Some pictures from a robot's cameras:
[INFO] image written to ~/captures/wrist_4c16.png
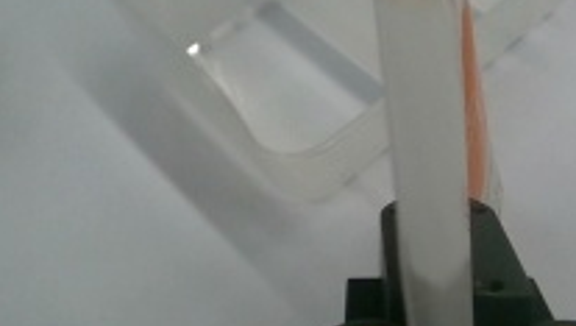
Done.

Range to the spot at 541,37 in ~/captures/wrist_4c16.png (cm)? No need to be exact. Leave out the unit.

32

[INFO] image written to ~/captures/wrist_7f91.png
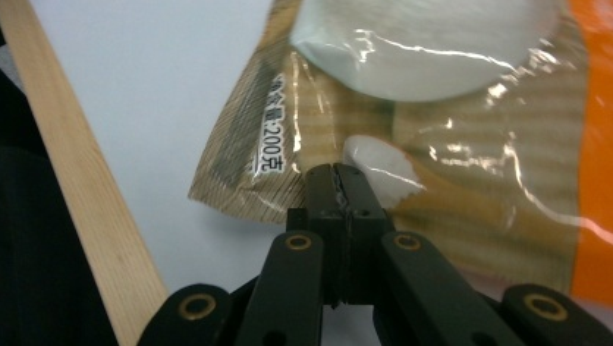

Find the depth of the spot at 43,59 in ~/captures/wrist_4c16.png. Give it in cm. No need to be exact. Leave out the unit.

38

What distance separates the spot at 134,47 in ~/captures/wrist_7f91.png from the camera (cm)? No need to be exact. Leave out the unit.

16

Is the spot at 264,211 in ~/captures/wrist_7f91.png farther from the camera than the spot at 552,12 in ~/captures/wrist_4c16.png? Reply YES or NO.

NO

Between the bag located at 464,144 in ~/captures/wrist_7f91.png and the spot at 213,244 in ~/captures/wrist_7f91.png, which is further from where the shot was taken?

spot at 213,244 in ~/captures/wrist_7f91.png

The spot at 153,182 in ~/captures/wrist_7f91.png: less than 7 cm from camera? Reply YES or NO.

NO

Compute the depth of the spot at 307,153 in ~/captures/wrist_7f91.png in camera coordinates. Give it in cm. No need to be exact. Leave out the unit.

10

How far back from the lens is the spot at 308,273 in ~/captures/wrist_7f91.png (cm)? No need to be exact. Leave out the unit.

6

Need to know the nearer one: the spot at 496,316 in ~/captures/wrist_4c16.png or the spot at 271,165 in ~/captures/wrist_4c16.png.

spot at 496,316 in ~/captures/wrist_4c16.png

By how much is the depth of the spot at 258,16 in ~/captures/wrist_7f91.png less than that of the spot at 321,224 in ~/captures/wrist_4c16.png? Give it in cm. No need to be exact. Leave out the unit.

13

